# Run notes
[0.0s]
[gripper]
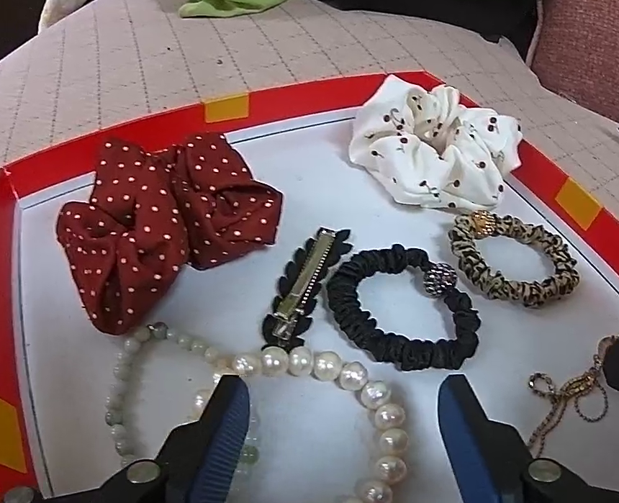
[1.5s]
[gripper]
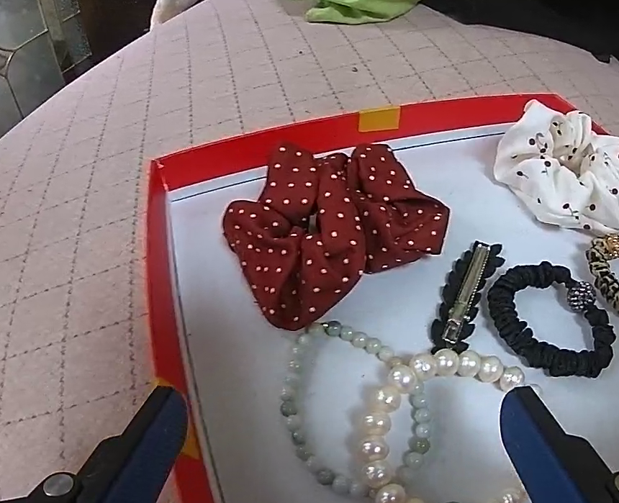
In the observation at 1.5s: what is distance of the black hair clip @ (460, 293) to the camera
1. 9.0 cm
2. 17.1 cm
2
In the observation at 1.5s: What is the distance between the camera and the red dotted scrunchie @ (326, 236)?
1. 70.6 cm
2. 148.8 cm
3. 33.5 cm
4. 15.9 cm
4
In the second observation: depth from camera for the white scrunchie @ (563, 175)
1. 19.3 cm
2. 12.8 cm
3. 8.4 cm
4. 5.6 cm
1
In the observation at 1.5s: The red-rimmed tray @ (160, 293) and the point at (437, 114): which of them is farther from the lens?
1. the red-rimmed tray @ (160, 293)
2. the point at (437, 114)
2
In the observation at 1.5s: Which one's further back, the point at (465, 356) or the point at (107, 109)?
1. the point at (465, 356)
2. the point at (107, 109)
2
